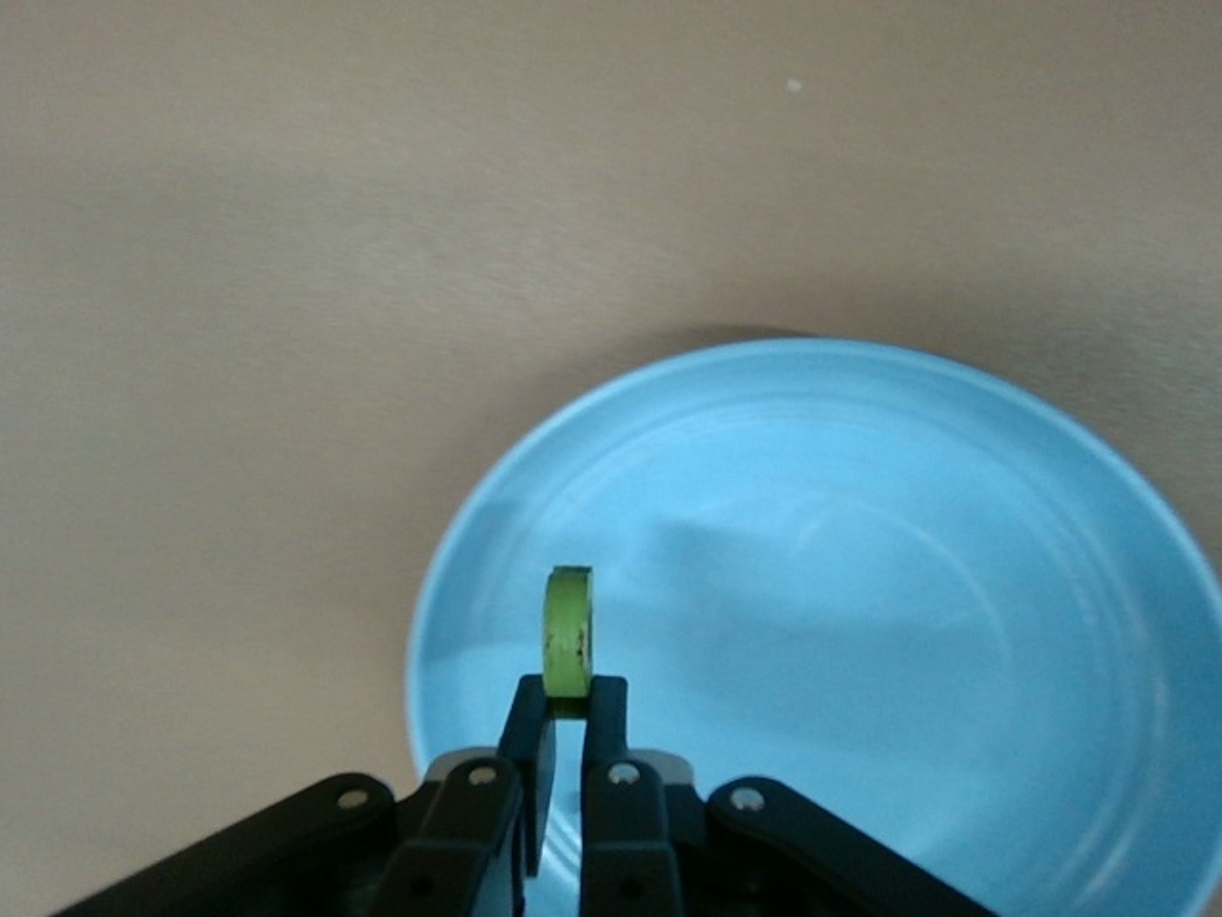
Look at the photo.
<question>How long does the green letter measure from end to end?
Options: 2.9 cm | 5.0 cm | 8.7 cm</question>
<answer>2.9 cm</answer>
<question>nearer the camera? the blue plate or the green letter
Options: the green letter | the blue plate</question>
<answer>the green letter</answer>
